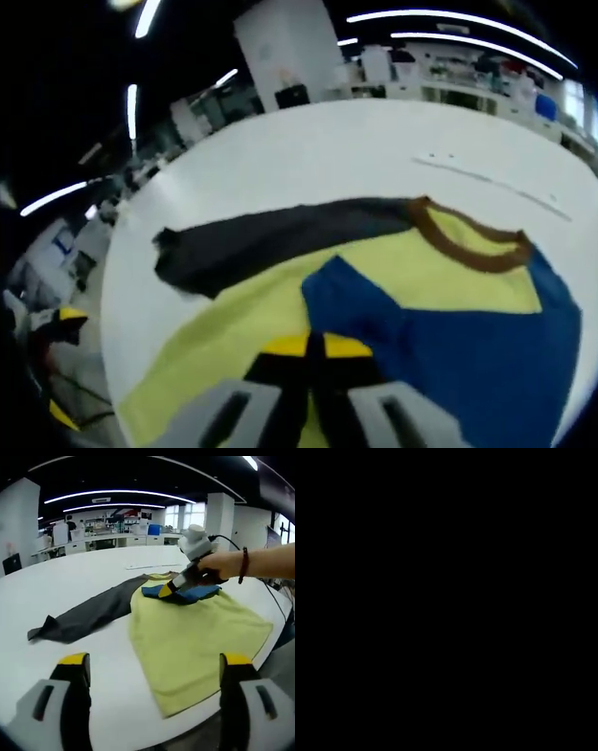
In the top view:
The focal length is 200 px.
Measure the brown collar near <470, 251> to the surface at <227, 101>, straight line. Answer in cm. They're about 601.4 cm apart.
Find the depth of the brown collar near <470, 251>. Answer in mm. The depth is 121 mm.
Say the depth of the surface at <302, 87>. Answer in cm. 209.7 cm from the camera.
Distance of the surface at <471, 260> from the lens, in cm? I'd say 11.7 cm.
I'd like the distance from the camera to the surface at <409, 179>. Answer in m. Its depth is about 0.232 m.
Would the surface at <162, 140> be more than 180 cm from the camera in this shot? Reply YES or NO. YES
